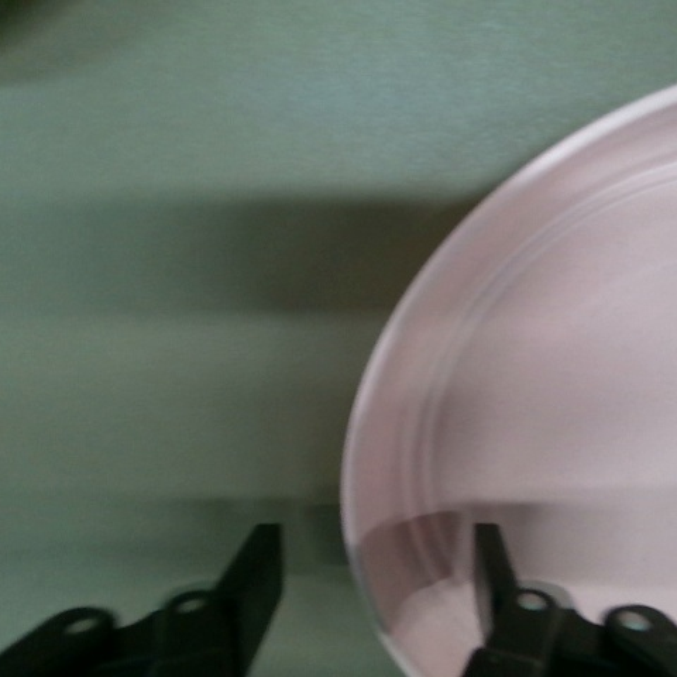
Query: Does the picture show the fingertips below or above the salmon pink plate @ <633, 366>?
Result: below
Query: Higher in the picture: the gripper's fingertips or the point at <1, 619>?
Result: the gripper's fingertips
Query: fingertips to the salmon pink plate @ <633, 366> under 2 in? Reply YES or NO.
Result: NO
